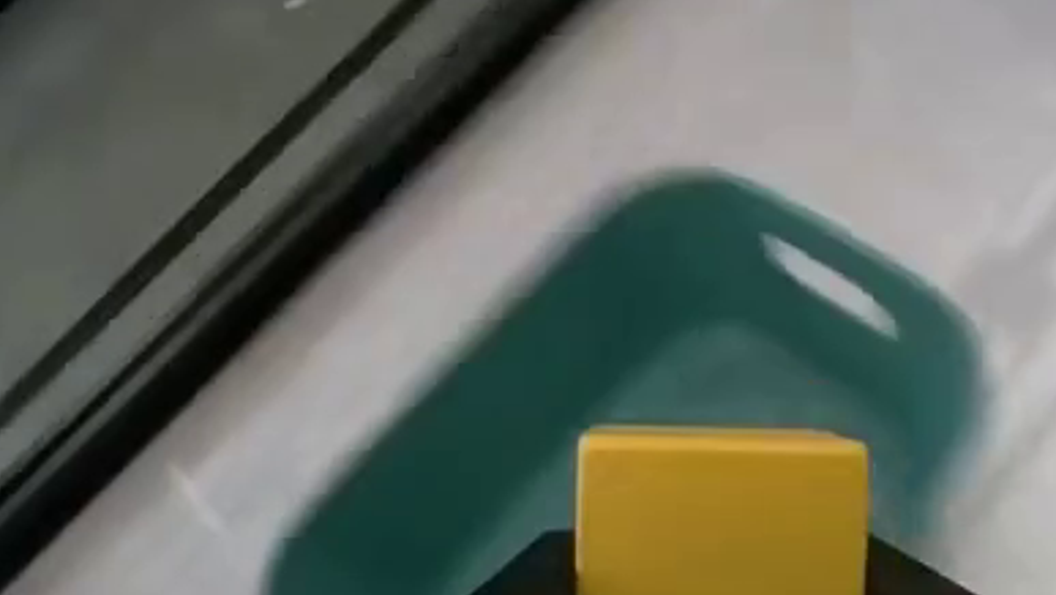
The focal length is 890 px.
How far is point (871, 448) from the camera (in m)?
0.233
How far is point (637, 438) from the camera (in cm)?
9.3
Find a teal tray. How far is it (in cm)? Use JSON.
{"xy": [713, 312], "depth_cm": 25.0}
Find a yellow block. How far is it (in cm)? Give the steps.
Location: (719, 511)
Edge pixels: (578, 571), (861, 578)
Apparent span = sqrt((861 - 578)^2 + (578 - 571)^2) = 283 px
Physical span ≈ 2.9 cm
Distance = focal length * physical span / apparent span = 890 * 2.9 / 283 = 9.1 cm
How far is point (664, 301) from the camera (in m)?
0.246
